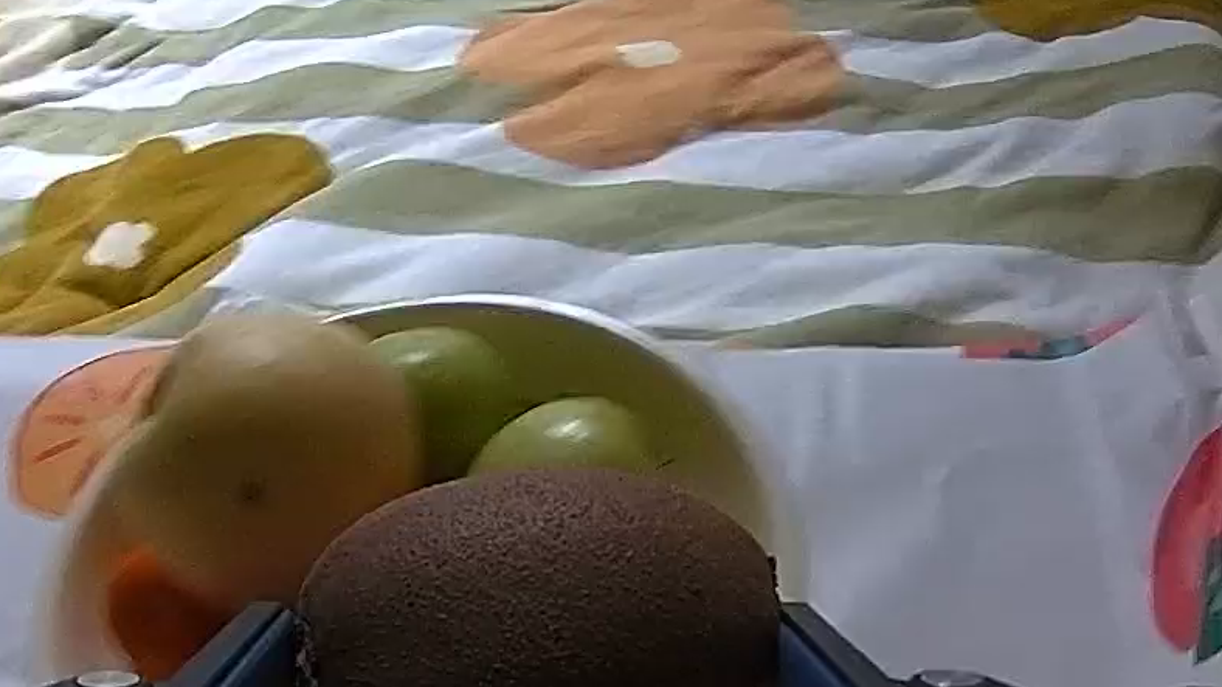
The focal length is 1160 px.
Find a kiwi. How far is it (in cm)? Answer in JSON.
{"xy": [534, 639], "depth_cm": 12.1}
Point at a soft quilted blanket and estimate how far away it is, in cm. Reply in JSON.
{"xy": [715, 79], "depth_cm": 83.2}
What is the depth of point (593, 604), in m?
0.123
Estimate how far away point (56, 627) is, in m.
0.289
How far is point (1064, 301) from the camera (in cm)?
60.9
